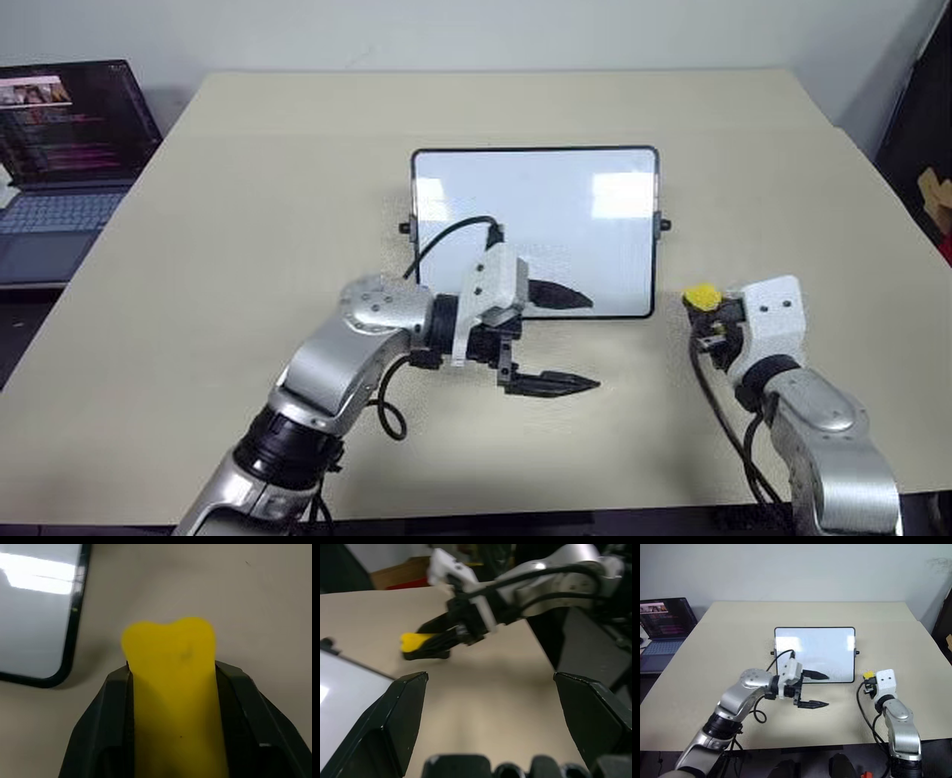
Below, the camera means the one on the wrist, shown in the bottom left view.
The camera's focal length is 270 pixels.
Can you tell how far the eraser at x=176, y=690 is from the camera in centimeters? 8.7
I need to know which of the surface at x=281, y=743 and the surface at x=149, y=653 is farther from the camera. surface at x=149, y=653
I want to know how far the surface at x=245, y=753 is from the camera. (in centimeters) 6.8
